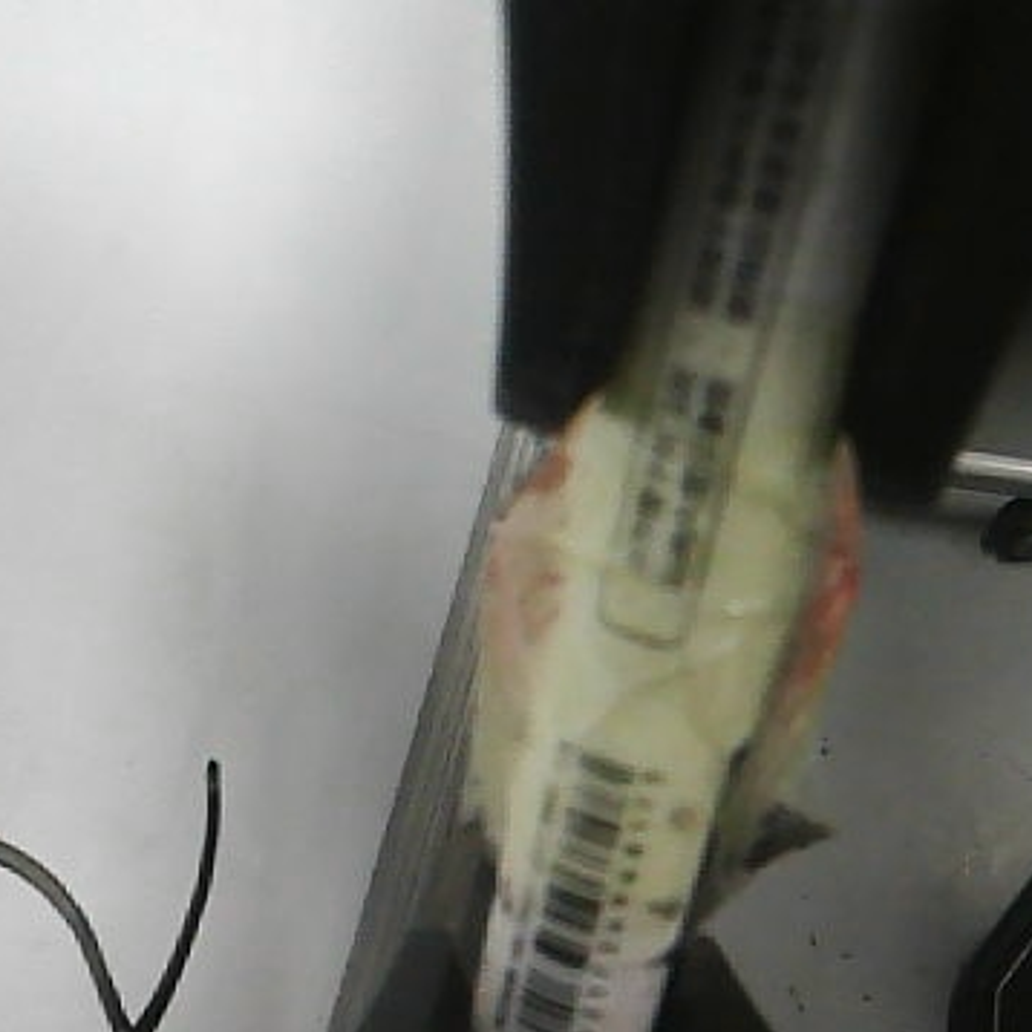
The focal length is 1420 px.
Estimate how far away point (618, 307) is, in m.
0.077
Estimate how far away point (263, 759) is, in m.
0.235
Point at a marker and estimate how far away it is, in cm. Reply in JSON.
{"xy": [670, 569], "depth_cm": 8.3}
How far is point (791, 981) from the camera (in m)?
1.062
